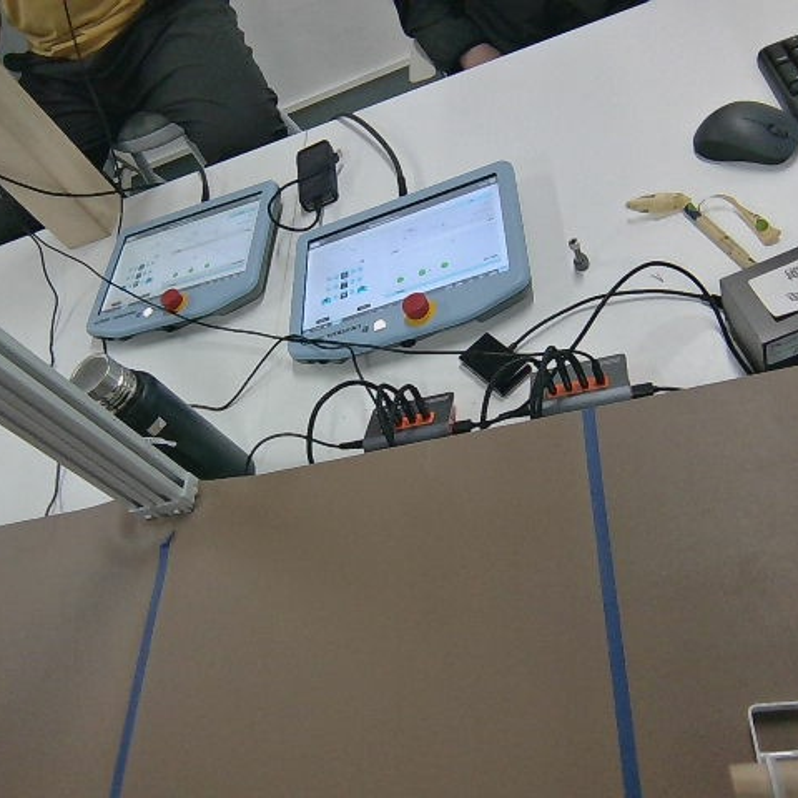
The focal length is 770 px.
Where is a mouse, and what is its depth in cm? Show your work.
Pixel: (750, 132)
Edge pixels: (746, 161), (750, 103)
Span in pixels = sqrt((750 - 746)^2 + (161 - 103)^2) = 58 px
Physical span: about 6.2 cm
Depth = focal length * physical span / span in pixels = 770 * 6.2 / 58 = 82.3 cm
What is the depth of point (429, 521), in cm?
61.7
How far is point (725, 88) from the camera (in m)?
0.89
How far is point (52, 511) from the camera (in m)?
0.98
